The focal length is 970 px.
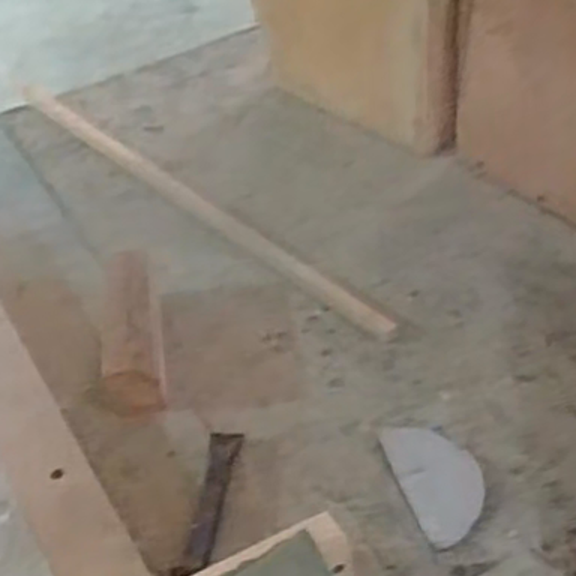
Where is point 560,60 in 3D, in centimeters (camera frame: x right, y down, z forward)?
(24.0, -19.8, 86.1)

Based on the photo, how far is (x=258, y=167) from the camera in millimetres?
1063

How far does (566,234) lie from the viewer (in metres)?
0.937

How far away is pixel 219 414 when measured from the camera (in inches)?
31.33

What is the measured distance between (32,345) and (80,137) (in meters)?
0.327

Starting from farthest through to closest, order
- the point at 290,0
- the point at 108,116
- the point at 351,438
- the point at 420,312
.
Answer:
the point at 108,116
the point at 290,0
the point at 420,312
the point at 351,438

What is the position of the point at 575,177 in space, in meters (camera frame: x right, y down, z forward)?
(0.273, -0.105, 0.918)

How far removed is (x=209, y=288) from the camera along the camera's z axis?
91.6 cm

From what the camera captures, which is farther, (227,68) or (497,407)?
(227,68)

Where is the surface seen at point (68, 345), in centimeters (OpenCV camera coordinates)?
(-18.7, 5.2, 86.7)

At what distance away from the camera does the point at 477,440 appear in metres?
0.757

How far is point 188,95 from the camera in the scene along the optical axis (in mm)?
1171

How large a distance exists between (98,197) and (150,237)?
96 millimetres

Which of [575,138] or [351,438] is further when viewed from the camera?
[575,138]

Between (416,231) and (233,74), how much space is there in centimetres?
36.1

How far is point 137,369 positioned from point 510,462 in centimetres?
30.6

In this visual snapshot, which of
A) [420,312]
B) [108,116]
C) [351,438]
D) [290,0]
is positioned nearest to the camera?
[351,438]

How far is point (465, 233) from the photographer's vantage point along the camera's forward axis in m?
0.950

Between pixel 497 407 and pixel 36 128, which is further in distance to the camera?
pixel 36 128

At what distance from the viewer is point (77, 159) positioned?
109.5 centimetres

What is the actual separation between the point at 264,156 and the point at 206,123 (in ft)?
0.307

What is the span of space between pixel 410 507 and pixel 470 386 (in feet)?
0.446

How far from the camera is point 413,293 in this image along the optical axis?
0.892m
